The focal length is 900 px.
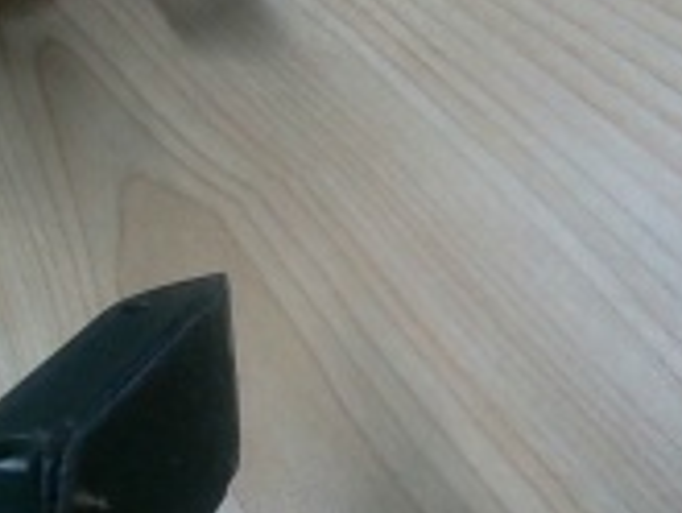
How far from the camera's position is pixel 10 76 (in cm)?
21.9

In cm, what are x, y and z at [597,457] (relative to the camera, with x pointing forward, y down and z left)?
(11.8, 2.7, -3.5)

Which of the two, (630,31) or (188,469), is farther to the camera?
(630,31)

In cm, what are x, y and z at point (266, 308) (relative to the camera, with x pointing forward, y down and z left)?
(15.3, 0.9, 1.2)

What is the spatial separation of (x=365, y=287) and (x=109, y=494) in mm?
89

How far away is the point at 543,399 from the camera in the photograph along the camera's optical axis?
0.126 m

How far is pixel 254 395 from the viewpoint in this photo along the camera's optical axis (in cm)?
14.3

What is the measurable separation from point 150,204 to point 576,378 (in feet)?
0.295

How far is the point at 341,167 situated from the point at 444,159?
0.020 metres

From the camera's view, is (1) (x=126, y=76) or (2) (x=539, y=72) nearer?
(2) (x=539, y=72)

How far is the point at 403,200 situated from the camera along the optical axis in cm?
15.8

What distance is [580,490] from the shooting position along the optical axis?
0.380 ft

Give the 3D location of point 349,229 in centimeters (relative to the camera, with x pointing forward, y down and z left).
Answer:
(15.8, -0.5, -0.2)

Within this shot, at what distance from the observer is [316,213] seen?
0.163m

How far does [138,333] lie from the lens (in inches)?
2.90

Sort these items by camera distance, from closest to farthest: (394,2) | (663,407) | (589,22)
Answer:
(663,407), (589,22), (394,2)

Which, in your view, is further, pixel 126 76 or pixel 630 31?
pixel 126 76

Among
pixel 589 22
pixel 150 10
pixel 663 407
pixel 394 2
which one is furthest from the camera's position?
pixel 150 10

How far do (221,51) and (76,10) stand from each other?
0.155 ft

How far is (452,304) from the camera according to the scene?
142mm

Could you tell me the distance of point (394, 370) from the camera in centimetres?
13.7

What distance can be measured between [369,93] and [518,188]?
4.2 centimetres

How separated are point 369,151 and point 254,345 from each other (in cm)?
4.3
